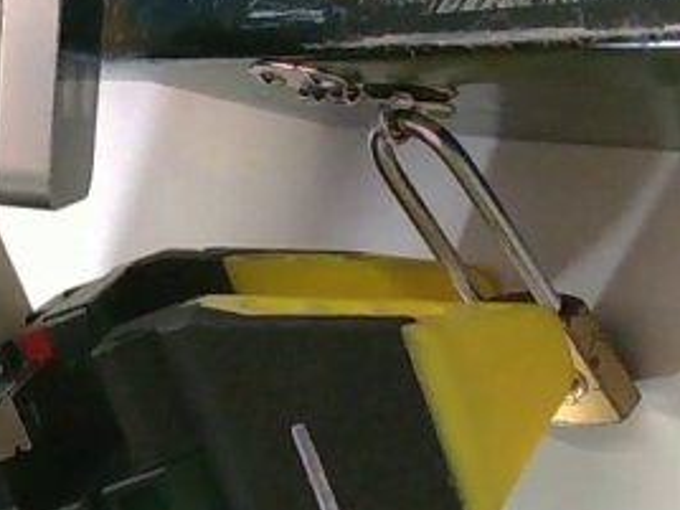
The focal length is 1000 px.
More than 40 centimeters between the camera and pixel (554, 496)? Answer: no
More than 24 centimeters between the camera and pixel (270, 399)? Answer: no
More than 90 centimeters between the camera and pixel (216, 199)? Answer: no
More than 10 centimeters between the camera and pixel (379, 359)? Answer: yes
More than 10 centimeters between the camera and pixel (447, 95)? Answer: yes
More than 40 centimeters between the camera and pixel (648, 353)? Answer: no
